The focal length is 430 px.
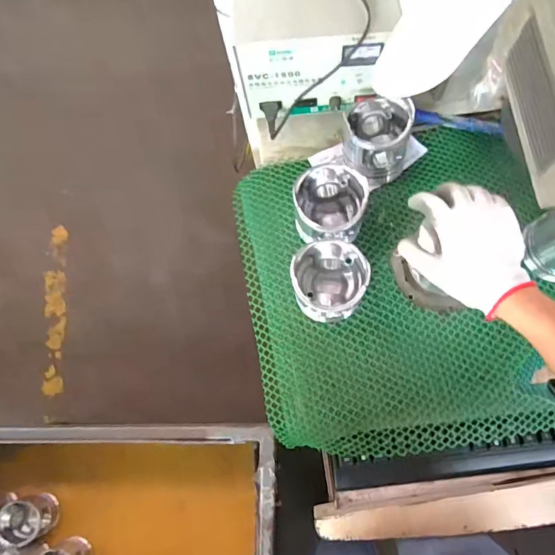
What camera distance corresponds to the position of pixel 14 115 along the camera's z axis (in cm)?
166.9

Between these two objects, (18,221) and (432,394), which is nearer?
(432,394)

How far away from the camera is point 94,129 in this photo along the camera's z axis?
1.723 m

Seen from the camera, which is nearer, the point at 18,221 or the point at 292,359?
the point at 292,359

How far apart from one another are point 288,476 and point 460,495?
0.467m

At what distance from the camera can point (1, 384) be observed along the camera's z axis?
4.895 feet

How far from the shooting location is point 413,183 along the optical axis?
60.9 cm

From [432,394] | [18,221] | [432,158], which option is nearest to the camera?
[432,394]

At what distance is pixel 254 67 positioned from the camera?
57.8 centimetres

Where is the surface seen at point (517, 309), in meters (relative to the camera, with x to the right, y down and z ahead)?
(0.229, 0.031, 0.387)

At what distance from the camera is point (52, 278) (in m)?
1.400

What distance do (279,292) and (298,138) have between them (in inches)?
9.96

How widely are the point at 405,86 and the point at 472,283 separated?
0.299 m

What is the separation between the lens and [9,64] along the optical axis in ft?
5.864

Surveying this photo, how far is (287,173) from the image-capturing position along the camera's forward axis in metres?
0.638

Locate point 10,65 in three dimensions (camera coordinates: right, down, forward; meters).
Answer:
(-0.997, -0.790, 1.790)

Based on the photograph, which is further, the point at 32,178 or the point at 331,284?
the point at 32,178

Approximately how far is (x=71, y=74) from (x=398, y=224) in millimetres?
1738

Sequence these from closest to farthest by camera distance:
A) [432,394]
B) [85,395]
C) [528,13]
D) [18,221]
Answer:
1. [528,13]
2. [432,394]
3. [85,395]
4. [18,221]

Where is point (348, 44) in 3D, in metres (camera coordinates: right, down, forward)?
(0.090, -0.281, 0.545)

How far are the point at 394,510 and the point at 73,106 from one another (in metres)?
1.758

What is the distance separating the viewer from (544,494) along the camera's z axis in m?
0.548

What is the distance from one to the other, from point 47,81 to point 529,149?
6.615 ft
